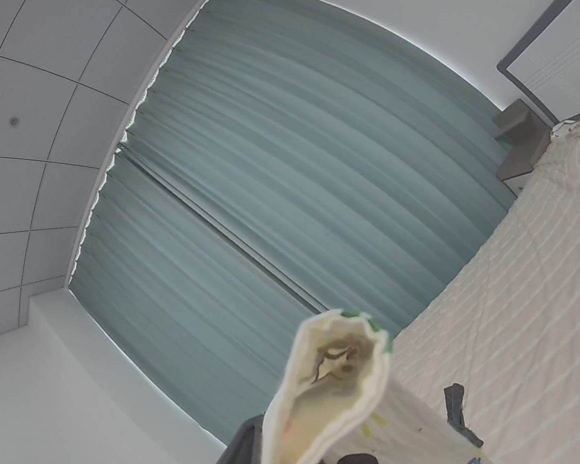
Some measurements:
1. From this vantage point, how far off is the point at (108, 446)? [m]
1.36
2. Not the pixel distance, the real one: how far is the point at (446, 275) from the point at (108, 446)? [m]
2.92
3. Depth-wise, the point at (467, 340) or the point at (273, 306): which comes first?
point at (467, 340)
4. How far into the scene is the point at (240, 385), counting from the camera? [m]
1.75
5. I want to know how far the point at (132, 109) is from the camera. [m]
1.86
